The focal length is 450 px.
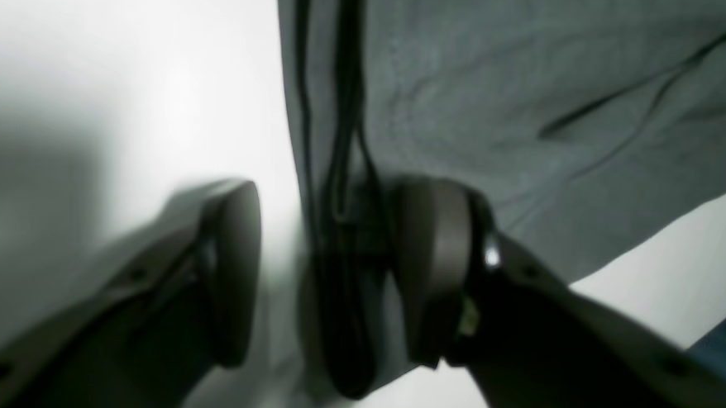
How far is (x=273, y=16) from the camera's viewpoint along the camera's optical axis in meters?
0.105

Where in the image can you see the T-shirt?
[547, 74]

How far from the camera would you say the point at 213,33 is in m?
0.100

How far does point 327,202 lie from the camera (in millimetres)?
113

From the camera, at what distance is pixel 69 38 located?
0.087m

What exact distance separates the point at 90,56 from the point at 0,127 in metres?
0.022

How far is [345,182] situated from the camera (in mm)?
112

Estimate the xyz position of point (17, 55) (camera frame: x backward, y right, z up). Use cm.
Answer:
(-8.4, -6.6, 2.8)

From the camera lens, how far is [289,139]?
0.360ft

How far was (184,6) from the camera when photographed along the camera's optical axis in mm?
96

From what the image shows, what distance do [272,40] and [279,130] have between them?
0.067 ft

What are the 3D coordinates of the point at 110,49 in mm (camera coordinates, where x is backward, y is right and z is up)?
(-91, -52, 32)

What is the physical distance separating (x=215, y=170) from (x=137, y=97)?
0.023m

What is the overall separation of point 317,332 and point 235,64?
7.6cm

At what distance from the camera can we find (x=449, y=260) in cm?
8.5
